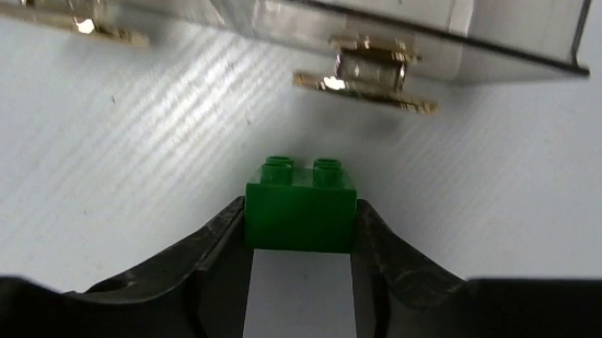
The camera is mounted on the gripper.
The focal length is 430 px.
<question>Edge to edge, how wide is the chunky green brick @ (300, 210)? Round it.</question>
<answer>approximately 3 cm</answer>
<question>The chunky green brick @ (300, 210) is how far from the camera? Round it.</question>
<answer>approximately 12 cm</answer>
